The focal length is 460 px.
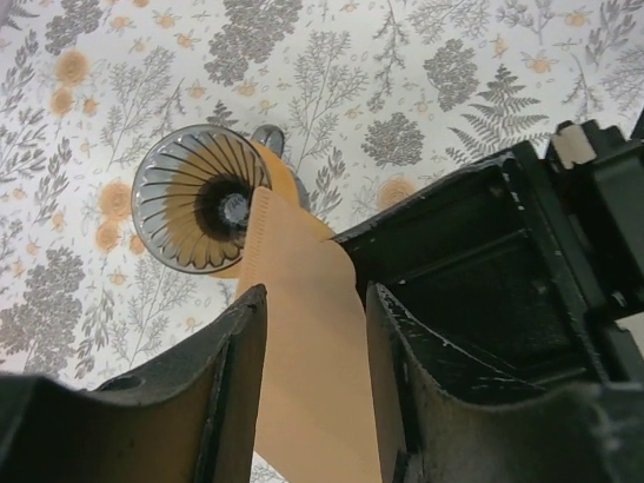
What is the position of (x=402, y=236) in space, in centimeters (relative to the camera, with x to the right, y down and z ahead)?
(2.6, -0.2, 15.2)

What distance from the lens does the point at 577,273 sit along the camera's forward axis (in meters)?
0.118

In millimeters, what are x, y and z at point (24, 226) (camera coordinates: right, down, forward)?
(-352, -17, 540)

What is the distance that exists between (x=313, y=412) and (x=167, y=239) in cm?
22.8

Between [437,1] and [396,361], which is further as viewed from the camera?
[437,1]

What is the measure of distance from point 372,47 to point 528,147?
40.2 centimetres

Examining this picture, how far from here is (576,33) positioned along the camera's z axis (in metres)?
0.453

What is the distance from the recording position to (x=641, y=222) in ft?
0.340

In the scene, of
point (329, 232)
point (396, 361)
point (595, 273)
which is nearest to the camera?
point (396, 361)

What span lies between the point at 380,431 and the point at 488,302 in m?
0.054

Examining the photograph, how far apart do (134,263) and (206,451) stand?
484 mm

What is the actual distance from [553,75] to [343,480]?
0.440 metres

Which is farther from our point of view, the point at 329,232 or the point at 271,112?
the point at 271,112

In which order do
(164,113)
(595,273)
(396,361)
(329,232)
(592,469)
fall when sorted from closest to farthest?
(592,469) → (396,361) → (595,273) → (329,232) → (164,113)

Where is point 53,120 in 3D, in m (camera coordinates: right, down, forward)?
(-0.318, -0.143, 0.540)

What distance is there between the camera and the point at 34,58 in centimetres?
54.7

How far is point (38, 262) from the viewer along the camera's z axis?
535 mm

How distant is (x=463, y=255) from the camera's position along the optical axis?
14.1cm

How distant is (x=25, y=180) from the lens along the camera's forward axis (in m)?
0.542

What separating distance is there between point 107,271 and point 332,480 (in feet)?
1.405

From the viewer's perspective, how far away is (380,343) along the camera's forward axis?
4.35 inches

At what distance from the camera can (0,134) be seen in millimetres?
550

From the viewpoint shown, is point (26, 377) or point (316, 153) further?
point (316, 153)
